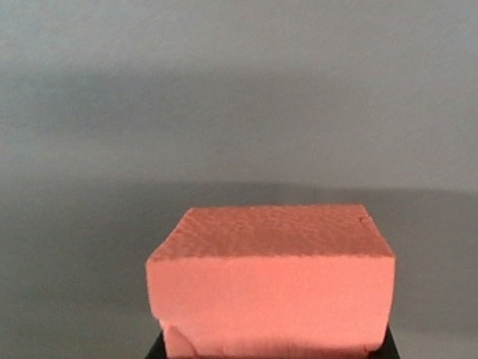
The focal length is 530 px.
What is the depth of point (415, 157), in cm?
21.6
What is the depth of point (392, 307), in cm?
22.6
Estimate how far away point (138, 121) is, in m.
0.23
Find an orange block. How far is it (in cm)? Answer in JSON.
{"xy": [272, 297], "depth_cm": 12.6}
